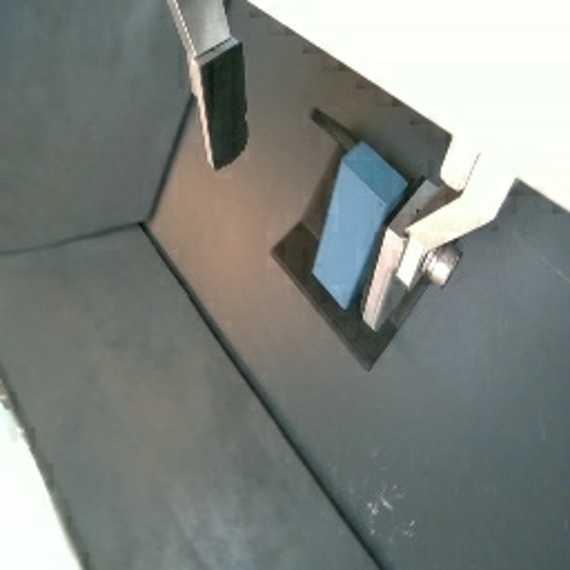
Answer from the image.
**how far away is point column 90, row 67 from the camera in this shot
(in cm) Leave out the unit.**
37.4

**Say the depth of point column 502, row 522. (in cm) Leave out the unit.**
28.1

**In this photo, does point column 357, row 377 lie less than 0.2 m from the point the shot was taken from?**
No.

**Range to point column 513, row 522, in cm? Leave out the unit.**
27.7

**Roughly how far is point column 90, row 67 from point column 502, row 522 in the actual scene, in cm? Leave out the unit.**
51.3

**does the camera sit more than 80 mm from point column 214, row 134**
Yes.

